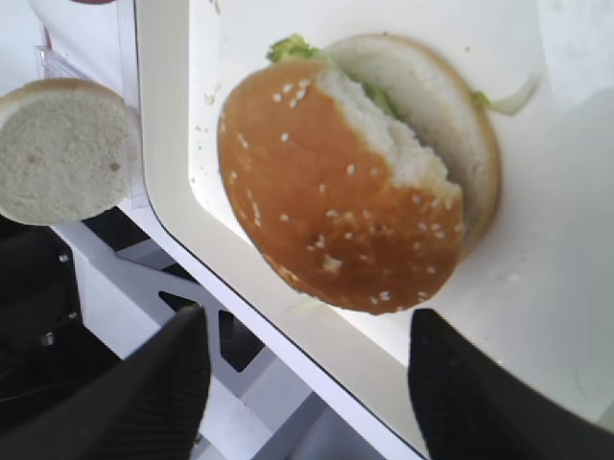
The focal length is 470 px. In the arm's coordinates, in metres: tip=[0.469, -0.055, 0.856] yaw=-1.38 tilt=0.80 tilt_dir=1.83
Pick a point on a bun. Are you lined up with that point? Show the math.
Bun: at (348, 206)
Going straight down, the gripper lands at: (393, 289)
Gap right in the picture ~ -0.010 m
Gap up in the picture ~ 0.028 m
Picture right, in the arm's axes = (cos(yaw), sin(yaw)) = (cos(-1.38), sin(-1.38)) = (0.190, -0.982)
Picture up, in the arm's axes = (-sin(yaw), cos(yaw)) = (0.982, 0.190)
Move = gap right * picture right + gap up * picture up = -0.010 * (0.190, -0.982) + 0.028 * (0.982, 0.190) = (0.026, 0.015) m
New position = tip + move = (0.469, -0.055) + (0.026, 0.015) = (0.495, -0.040) m
Distance to move = sqrt(0.026**2 + 0.015**2) = 0.030 m
Lined up (within 0.02 m)? 0.030 >= 0.02, so no
